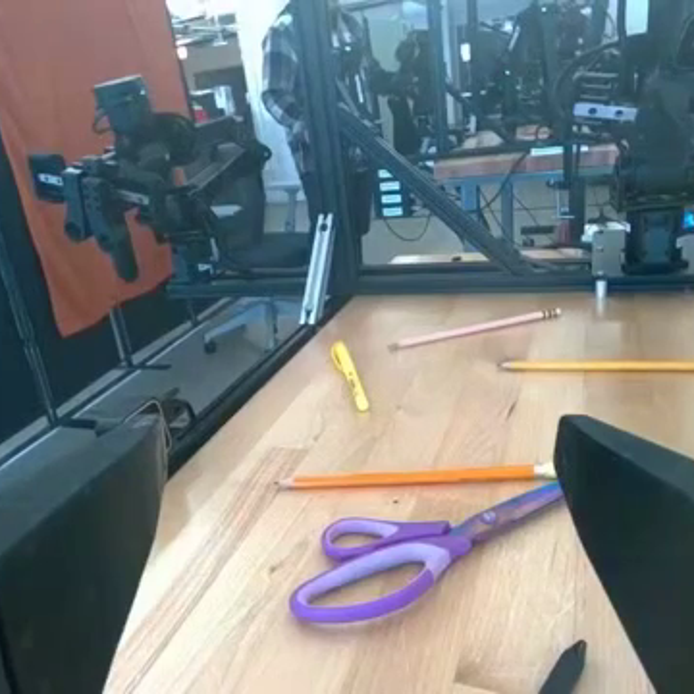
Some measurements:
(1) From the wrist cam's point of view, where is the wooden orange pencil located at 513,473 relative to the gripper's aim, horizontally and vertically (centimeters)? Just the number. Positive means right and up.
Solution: [12.1, -16.4]
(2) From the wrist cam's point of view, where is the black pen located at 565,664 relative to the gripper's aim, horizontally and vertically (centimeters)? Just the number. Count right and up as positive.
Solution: [10.0, -16.9]
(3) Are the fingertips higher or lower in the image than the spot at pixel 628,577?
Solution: higher
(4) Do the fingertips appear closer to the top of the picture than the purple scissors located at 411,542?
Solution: yes
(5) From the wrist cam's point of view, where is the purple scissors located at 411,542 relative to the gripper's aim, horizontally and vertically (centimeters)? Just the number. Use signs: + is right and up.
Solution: [4.6, -16.8]
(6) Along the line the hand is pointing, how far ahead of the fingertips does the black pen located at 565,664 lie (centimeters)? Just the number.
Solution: 10.9
